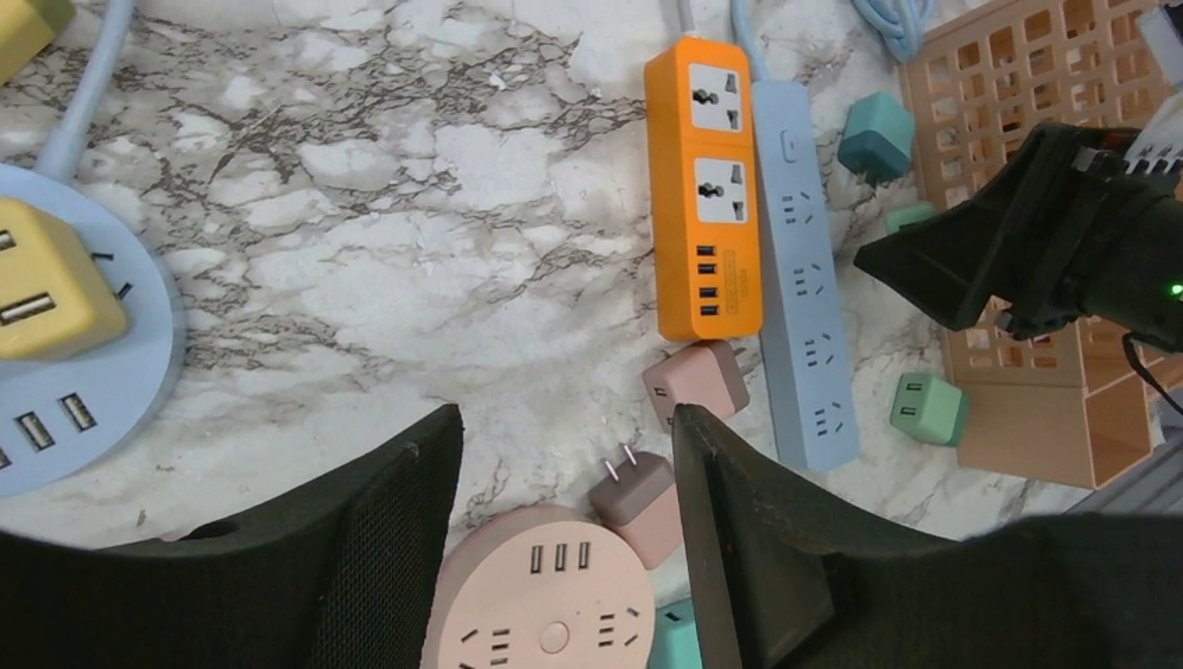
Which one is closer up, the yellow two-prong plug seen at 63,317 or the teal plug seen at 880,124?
the yellow two-prong plug
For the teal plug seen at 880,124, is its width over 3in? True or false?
false
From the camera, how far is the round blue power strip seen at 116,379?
20.2cm
